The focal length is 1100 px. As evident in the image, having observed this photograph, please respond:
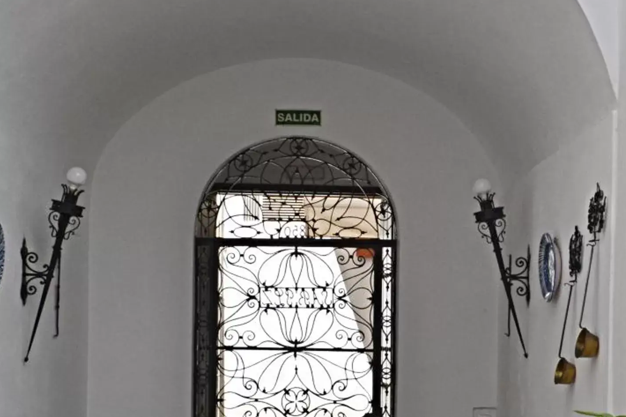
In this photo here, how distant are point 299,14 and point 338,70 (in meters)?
1.20

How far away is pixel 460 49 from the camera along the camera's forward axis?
577 cm

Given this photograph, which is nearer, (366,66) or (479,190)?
(479,190)

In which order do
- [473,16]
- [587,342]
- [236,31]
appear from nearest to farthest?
[587,342] < [473,16] < [236,31]

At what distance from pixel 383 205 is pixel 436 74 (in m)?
1.11

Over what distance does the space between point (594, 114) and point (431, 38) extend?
1.70 metres

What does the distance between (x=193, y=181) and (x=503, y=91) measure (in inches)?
94.0

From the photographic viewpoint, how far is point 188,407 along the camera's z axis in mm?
7160

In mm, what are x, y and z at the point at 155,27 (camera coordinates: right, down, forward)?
(-818, -944, 5921)

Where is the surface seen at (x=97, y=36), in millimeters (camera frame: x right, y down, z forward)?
(-1045, -837, 5533)

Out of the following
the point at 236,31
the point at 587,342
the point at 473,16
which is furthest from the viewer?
the point at 236,31

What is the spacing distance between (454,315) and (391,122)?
1343 mm

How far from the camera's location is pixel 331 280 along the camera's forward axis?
23.9 ft

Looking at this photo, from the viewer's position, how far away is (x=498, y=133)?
6558 mm

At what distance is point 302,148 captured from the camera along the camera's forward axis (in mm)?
7382

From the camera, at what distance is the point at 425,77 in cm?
684

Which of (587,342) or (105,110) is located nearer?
(587,342)

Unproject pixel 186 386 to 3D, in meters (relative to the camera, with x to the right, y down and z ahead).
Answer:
(-0.82, 1.16, 7.17)

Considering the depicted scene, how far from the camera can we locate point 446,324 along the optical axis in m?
7.20

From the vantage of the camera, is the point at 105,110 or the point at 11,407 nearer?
the point at 11,407

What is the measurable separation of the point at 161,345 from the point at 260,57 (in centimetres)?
197

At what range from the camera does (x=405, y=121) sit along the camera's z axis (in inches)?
288

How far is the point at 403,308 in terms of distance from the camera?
7.23 meters
